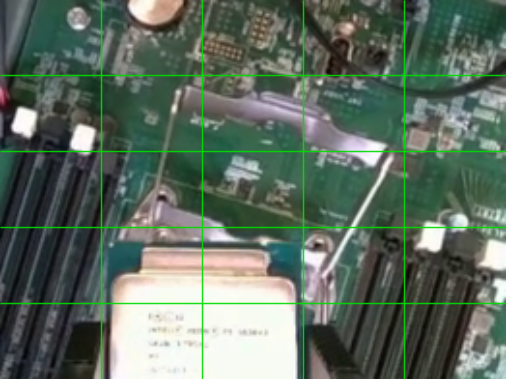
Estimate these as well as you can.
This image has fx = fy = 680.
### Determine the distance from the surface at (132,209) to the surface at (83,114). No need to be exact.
Approximately 0.04 metres.

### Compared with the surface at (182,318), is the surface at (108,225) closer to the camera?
No.

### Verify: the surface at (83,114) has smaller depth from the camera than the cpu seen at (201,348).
No.

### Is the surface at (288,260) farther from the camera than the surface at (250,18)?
No.

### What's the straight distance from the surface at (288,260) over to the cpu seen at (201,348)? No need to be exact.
Approximately 0.03 metres.

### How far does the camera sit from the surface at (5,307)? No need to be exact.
Approximately 0.23 metres.

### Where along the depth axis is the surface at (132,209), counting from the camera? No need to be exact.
Approximately 0.24 metres.

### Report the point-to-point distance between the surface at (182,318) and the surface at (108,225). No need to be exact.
Approximately 0.10 metres.

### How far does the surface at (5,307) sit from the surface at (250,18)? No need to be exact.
Approximately 0.13 metres.

